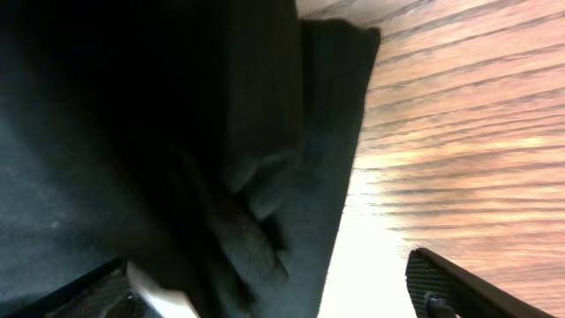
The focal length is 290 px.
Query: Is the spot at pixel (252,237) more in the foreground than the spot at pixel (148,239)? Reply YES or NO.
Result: NO
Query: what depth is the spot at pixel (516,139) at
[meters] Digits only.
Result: 0.119
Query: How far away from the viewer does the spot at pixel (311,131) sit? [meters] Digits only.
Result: 0.126
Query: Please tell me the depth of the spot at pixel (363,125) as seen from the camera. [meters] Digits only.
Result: 0.126
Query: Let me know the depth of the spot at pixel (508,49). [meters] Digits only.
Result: 0.106
